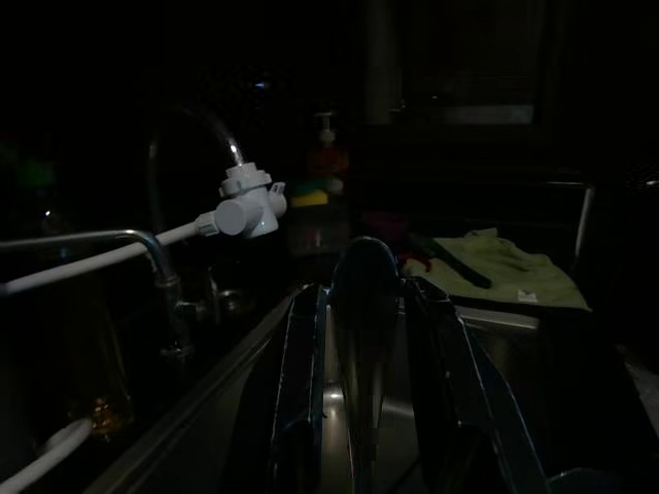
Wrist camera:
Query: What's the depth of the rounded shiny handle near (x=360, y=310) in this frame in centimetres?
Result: 10.9 centimeters
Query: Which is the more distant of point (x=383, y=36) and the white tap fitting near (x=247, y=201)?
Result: point (x=383, y=36)
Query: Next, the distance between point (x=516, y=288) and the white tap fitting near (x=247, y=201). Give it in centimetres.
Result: 47.9 centimeters
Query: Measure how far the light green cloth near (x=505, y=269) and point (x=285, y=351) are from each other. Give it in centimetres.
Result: 70.0 centimeters
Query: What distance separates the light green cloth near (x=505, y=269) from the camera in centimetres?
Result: 71.1 centimeters
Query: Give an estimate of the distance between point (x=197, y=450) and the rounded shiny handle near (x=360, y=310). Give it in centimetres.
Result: 42.7 centimeters
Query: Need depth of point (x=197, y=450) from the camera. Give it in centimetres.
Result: 45.1 centimeters
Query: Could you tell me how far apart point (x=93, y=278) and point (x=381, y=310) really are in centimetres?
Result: 32.0 centimeters
